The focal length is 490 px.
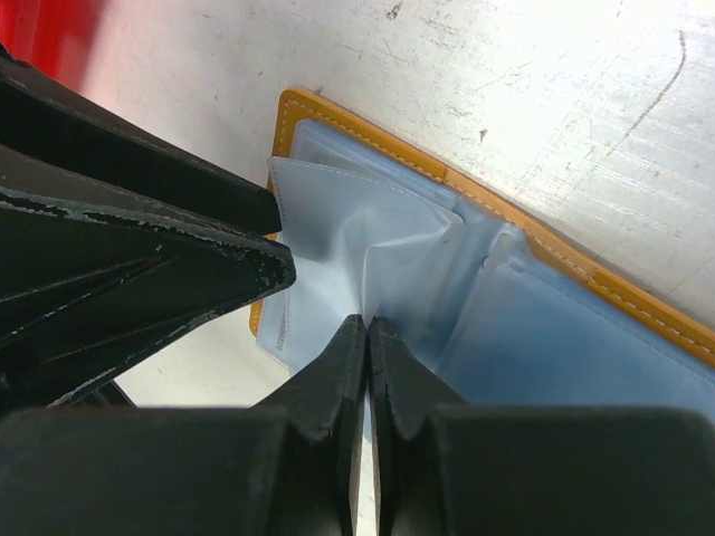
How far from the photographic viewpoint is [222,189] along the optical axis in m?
0.145

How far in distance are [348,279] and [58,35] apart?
199 mm

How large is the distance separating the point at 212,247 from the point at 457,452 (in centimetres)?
10.1

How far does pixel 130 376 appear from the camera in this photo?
337 mm

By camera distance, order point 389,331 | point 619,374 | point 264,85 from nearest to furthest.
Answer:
point 619,374 < point 389,331 < point 264,85

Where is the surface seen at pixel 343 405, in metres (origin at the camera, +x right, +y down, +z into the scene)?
(-0.002, 0.023, 0.079)

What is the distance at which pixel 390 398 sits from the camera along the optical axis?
0.084 m

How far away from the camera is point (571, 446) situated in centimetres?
3.1

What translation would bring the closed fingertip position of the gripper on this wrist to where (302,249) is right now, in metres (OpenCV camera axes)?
(-0.021, -0.024, 0.005)

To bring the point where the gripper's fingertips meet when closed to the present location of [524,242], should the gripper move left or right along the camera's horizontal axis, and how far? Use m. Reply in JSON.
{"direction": "right", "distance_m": 0.036}

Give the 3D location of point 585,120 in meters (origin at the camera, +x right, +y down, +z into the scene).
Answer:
(0.048, -0.031, 0.100)

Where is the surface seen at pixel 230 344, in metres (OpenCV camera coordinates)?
(-0.059, 0.036, 0.230)

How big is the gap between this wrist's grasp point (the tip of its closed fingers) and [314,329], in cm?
2.4

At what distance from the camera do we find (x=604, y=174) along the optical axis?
10.1cm

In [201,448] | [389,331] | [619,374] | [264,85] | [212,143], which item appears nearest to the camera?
[201,448]

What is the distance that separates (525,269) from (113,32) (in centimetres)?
20.0

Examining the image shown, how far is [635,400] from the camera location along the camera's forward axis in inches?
3.92

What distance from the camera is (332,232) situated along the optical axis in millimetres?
145

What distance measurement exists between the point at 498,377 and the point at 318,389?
5.3 centimetres

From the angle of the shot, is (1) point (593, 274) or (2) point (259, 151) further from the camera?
(2) point (259, 151)

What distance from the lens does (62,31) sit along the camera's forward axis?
0.759ft

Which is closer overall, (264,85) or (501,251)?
(501,251)

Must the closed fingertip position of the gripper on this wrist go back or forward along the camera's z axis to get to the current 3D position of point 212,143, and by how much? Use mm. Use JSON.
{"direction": "forward", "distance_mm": 38}

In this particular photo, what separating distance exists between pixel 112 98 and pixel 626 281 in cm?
22.7

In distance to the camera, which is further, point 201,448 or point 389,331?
point 389,331

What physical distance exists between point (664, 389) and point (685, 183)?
0.042m

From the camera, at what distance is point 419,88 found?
12.3 centimetres
